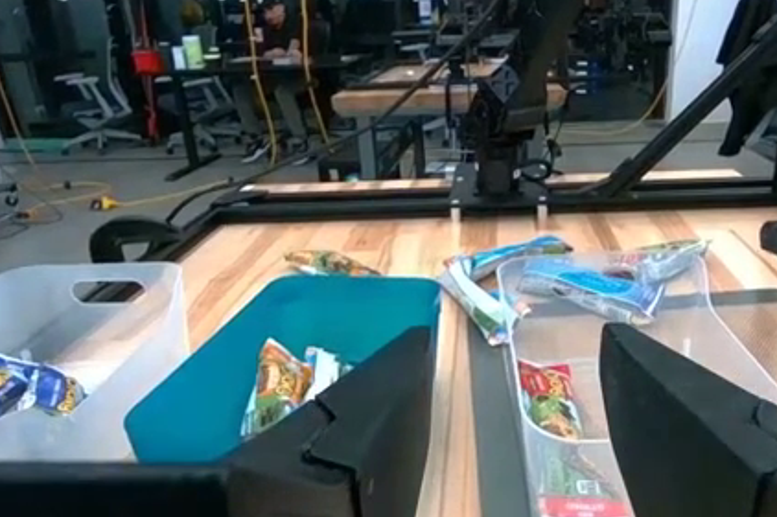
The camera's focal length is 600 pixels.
### From the tips of the fingers, how far is it to the teal bin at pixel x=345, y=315?
It measures 35 cm.

